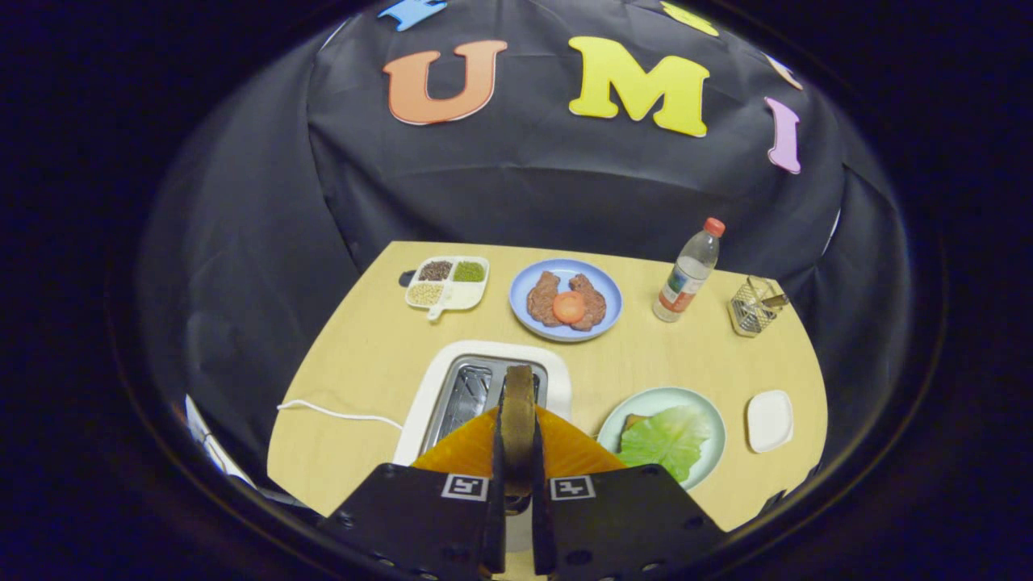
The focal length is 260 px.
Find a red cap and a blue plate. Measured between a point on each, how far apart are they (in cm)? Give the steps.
Red cap: at (715, 227), depth ≈ 29.7 cm
Blue plate: at (565, 267), depth ≈ 54.1 cm
Difference across the image ≈ 20.6 cm
Depth difference = 54.1 - 29.7 = 24.4 cm
Straight-line distance = √(difference across the image² + depth difference²) = √(20.6² + 24.4²) = 31.9 cm
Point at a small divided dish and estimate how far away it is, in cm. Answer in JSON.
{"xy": [439, 293], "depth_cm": 47.2}
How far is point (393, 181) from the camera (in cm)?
57.6
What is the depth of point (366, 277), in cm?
52.3
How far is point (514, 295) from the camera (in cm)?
47.1
